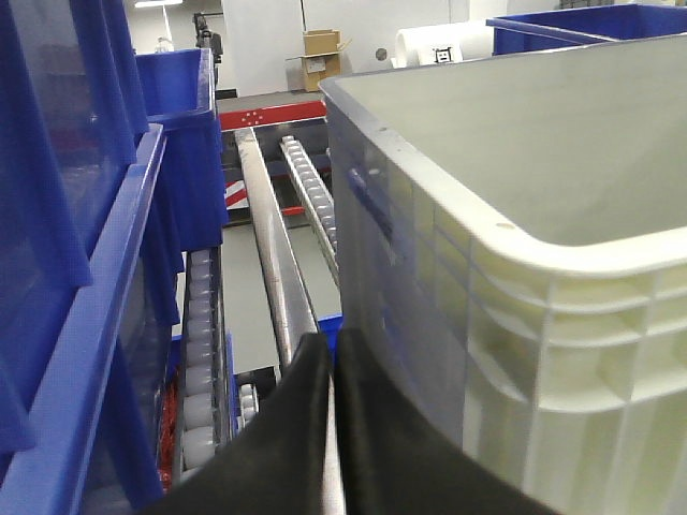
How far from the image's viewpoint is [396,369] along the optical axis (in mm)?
306

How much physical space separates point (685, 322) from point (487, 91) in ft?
0.922

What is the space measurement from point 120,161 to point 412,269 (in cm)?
27.2

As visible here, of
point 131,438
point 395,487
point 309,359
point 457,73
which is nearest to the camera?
point 395,487

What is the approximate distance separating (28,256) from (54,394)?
6.3cm

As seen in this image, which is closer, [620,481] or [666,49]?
[620,481]

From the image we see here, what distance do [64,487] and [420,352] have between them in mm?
156

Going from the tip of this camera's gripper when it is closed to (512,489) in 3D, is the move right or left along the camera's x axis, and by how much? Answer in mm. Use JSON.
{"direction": "right", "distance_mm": 21}

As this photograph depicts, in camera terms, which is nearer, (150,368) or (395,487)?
(395,487)

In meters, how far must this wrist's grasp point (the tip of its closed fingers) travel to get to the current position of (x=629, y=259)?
0.087

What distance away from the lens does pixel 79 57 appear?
1.131ft

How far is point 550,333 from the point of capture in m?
0.152

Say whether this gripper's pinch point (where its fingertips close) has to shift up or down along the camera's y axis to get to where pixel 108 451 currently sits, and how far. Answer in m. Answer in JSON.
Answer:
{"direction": "down", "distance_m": 0.081}

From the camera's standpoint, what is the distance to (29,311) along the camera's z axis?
214 mm

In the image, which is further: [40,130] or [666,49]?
[666,49]

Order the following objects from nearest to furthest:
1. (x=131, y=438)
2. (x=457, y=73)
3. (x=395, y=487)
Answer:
(x=395, y=487), (x=131, y=438), (x=457, y=73)

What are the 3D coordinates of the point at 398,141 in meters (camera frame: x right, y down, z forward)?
(0.032, -0.044, 0.249)

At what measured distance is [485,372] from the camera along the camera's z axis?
0.180m

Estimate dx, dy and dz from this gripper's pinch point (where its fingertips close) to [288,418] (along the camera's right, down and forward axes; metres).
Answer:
(-0.007, -0.002, -0.039)

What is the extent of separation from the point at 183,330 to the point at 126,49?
0.873ft

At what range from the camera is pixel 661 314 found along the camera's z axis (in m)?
0.151

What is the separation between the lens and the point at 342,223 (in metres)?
0.372

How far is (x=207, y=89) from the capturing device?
0.666 meters

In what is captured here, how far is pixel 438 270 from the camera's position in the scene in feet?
0.669

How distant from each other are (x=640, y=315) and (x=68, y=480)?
175 mm

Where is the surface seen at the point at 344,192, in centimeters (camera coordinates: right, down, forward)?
(0.9, -2.8, 34.9)

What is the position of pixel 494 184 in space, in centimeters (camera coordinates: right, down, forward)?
(13.3, -4.2, 43.4)
